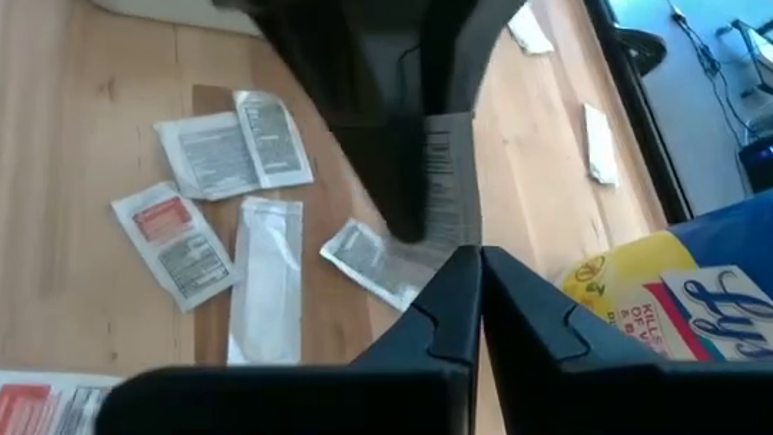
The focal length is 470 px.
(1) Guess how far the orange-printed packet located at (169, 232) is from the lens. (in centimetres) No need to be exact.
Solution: I'd say 22 cm.
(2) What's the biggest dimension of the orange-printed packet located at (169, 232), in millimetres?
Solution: It comes to about 61 mm.
